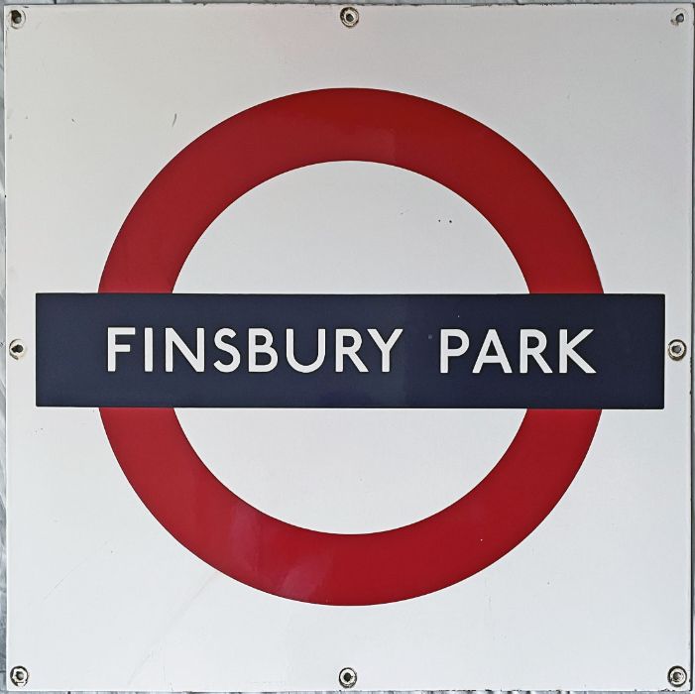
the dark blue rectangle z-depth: 97.8 centimeters.
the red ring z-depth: 97.4 centimeters.
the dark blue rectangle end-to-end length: 55.1 centimeters.
